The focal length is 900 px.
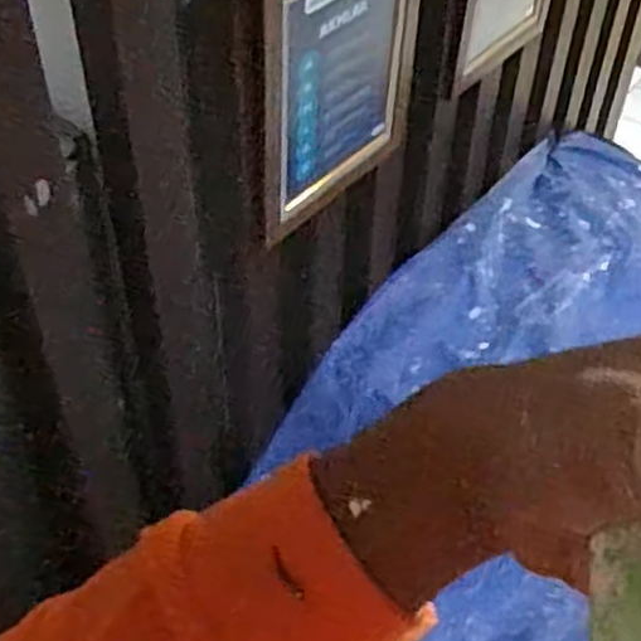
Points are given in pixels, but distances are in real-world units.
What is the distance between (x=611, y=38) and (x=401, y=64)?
4.005 feet

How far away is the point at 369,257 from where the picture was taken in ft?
6.868

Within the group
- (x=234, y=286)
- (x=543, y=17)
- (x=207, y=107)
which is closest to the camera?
(x=207, y=107)

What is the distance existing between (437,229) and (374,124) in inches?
23.18

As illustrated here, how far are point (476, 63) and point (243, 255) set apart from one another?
0.767m

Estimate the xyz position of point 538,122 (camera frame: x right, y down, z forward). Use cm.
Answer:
(63.0, -57.0, 252.9)

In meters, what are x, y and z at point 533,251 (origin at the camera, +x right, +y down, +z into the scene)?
(0.564, -0.182, 2.352)

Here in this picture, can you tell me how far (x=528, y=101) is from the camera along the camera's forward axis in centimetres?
237.6

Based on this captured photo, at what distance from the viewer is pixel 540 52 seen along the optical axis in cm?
227.0

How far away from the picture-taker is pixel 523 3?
2025mm

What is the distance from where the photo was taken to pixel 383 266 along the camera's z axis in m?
2.174

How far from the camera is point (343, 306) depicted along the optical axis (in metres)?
2.105

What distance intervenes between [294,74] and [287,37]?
7.9 cm

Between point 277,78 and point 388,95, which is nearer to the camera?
point 277,78

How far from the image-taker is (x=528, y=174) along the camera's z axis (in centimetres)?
252.2

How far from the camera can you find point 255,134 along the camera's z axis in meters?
1.456

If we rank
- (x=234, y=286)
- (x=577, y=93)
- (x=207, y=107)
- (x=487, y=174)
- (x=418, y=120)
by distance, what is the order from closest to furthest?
1. (x=207, y=107)
2. (x=234, y=286)
3. (x=418, y=120)
4. (x=487, y=174)
5. (x=577, y=93)

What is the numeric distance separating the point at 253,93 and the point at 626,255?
4.557 ft

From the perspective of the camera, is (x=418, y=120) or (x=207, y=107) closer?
(x=207, y=107)

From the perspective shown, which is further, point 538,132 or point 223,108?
point 538,132

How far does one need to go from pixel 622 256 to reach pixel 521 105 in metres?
0.497

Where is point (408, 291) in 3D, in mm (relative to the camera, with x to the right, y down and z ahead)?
(219, -72, 2234)

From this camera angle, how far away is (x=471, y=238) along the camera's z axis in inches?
91.13
